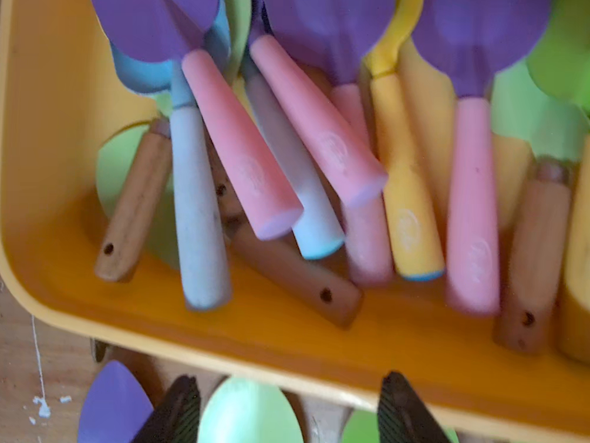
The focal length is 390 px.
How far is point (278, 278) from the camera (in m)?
0.219
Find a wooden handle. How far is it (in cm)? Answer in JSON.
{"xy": [131, 220], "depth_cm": 22.0}
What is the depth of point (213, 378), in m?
0.261
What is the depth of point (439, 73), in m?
0.218
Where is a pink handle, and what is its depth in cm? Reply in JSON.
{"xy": [272, 205], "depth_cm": 17.7}
